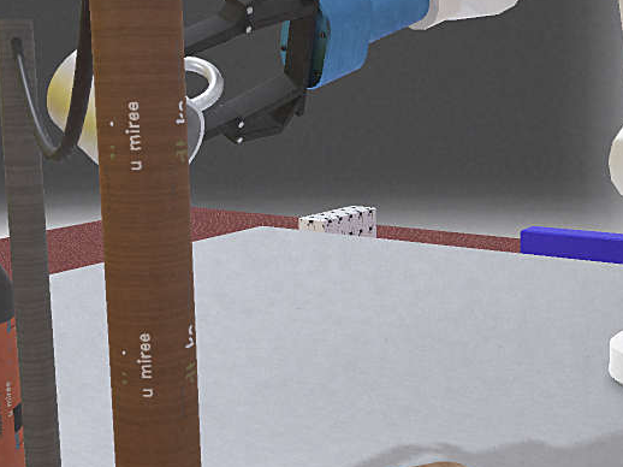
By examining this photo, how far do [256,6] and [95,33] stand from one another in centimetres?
41.3

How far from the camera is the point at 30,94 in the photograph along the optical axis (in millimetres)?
483

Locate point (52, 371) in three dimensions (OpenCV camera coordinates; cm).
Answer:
(-15.8, 8.4, 56.3)

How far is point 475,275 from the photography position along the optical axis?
1.248m

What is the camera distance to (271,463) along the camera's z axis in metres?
0.665

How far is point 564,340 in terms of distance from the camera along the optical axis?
94.7cm

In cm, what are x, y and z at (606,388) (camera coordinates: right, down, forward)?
(25.5, 13.3, 80.5)

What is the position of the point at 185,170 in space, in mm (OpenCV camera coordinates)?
(-32, -16, 237)

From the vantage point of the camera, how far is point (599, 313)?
104.3 cm

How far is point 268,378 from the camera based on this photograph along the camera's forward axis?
848 millimetres

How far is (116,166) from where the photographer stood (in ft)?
0.752

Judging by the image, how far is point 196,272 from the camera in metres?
1.300

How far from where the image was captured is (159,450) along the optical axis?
0.241 meters
